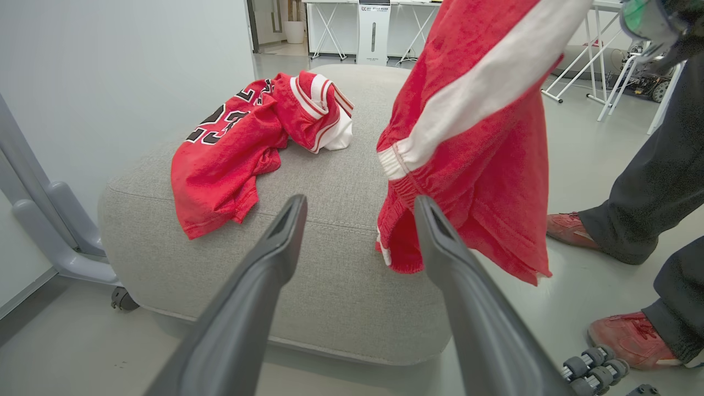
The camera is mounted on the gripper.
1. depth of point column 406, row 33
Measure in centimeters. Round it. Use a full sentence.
From the viewpoint of this photo, point column 406, row 33 is 357 cm away.
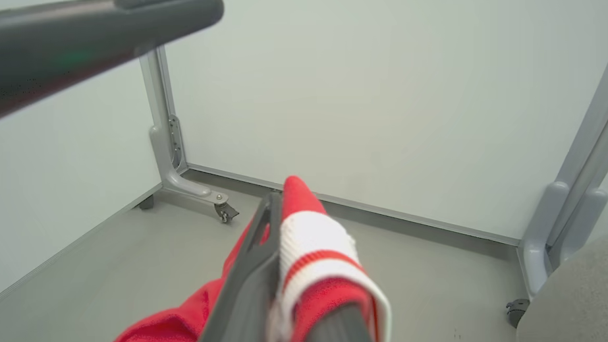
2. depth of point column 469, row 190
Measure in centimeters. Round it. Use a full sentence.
From the viewpoint of this photo, point column 469, row 190 is 75 cm away.
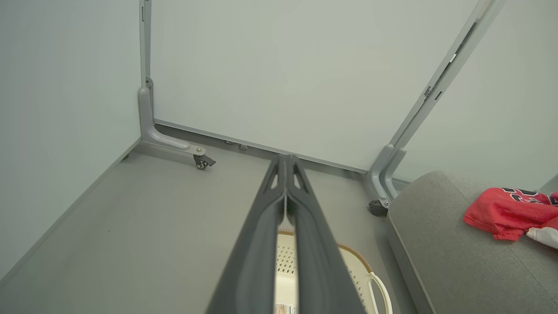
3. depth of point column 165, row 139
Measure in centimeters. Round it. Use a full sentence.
From the viewpoint of this photo, point column 165, row 139 is 72 cm away.
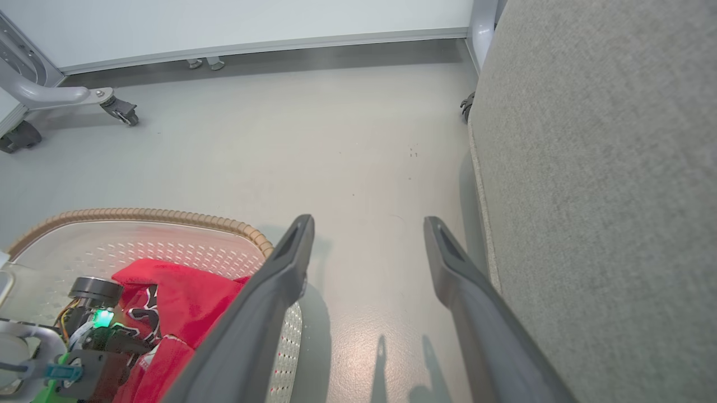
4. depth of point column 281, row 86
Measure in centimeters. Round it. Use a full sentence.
From the viewpoint of this photo, point column 281, row 86 is 59 cm away.
